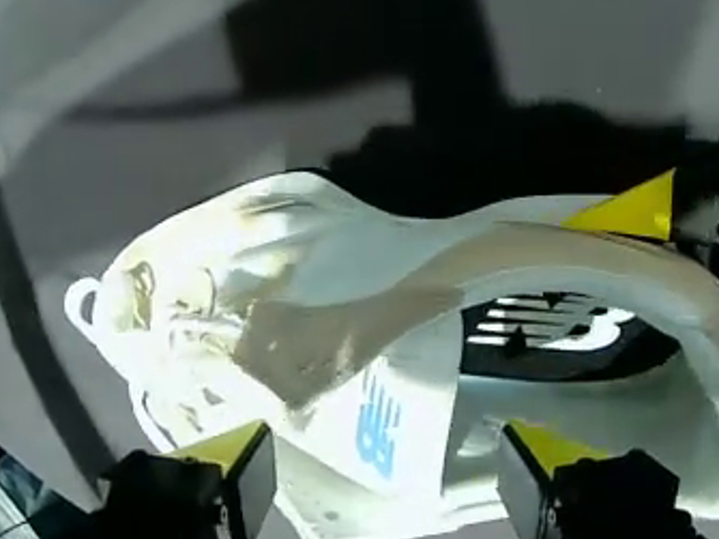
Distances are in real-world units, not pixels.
the point at <20, 303> ↔ the point at <84, 213> distance	165mm
extra depth of the point at <74, 363> over the point at <402, 421>	218mm
closest between the point at <80, 74> and the point at <550, 381>	the point at <550, 381>
